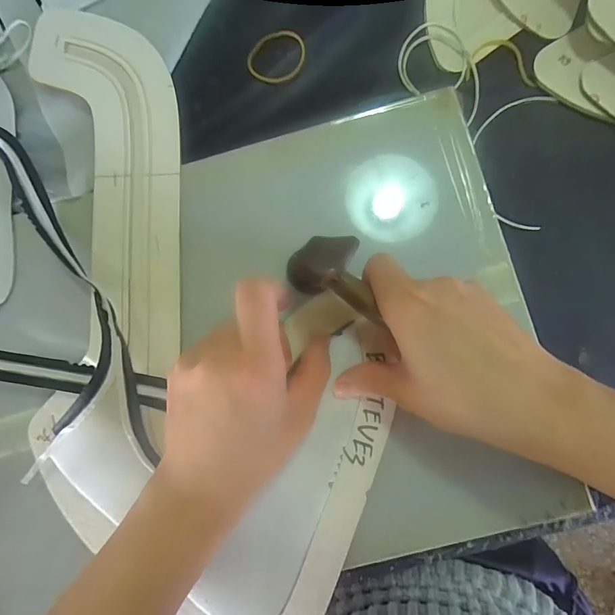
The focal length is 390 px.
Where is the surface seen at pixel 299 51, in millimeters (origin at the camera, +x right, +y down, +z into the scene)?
(-6, -192, 291)

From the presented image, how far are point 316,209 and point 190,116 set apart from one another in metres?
0.121

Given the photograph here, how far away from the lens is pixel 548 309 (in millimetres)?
270

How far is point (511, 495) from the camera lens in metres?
0.240

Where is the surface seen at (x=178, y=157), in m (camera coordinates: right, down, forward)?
(-0.092, -0.107, 0.277)

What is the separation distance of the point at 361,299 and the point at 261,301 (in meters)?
0.058

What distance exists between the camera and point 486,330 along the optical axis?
0.602ft

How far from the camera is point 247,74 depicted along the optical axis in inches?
11.72

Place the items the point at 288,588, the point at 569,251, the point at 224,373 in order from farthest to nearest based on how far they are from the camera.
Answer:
the point at 569,251 > the point at 288,588 > the point at 224,373

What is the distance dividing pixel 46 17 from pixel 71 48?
43 millimetres

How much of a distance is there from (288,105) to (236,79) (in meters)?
0.047

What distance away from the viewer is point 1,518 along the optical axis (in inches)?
10.77

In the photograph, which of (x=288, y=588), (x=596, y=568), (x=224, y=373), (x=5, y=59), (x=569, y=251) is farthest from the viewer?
(x=596, y=568)

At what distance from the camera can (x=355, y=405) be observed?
248mm

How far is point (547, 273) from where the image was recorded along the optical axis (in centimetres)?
27.1

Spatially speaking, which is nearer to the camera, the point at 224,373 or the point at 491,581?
the point at 224,373

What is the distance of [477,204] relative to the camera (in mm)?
256

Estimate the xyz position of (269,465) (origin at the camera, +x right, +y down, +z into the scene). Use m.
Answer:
(-0.020, 0.083, 0.204)

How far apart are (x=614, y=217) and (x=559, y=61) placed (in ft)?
0.388

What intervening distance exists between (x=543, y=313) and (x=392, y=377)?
13.2 centimetres

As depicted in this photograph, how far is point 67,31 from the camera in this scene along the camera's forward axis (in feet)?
0.991

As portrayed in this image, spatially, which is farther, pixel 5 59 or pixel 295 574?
pixel 5 59

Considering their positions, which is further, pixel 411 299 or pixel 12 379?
pixel 12 379
